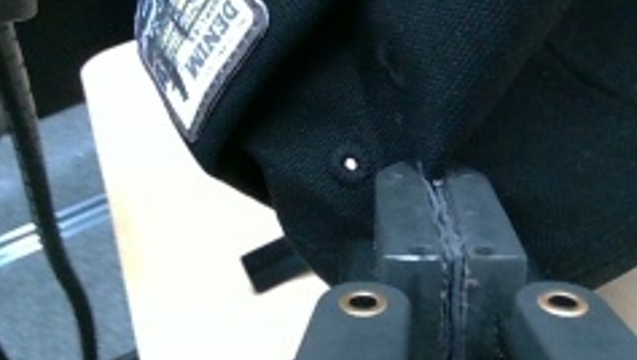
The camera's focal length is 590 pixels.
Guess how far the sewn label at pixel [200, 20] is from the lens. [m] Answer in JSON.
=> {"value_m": 0.128}
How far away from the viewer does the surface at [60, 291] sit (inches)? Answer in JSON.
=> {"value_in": 43.6}
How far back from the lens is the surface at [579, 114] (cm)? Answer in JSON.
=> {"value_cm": 12.1}
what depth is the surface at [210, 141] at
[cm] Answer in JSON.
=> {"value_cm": 11.8}
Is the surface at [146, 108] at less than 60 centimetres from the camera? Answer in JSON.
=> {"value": true}
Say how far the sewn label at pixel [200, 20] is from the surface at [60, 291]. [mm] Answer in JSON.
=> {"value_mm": 1099}
